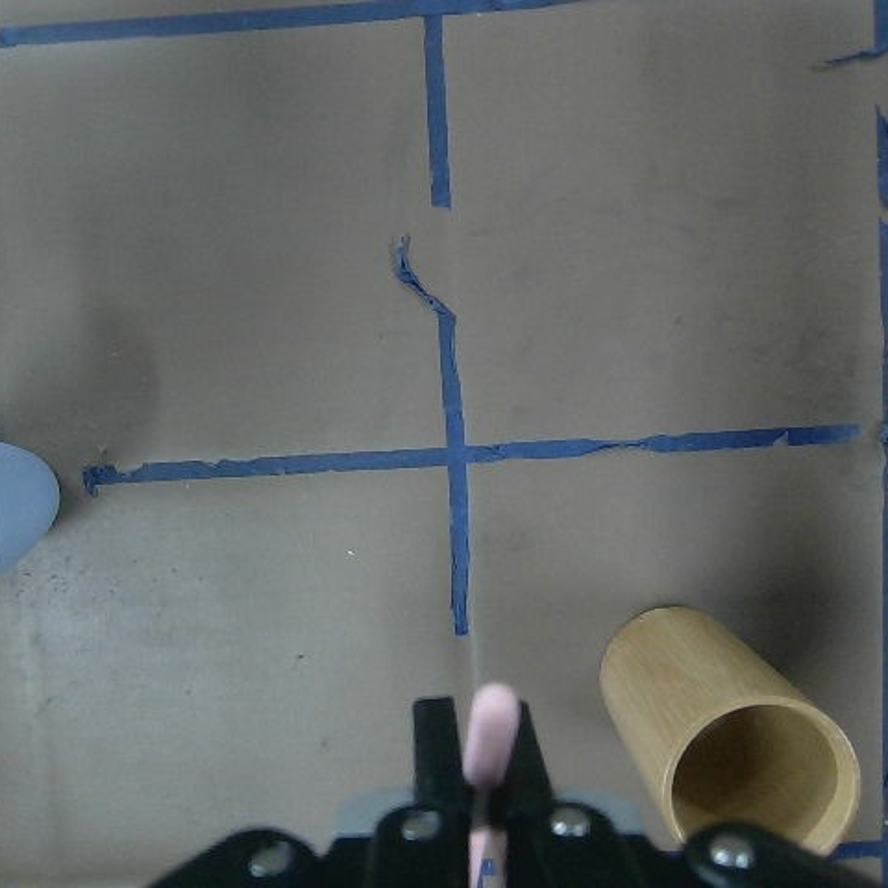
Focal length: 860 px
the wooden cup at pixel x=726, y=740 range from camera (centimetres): 45.1
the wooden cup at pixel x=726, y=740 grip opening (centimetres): 7.8
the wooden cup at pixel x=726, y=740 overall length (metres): 0.140
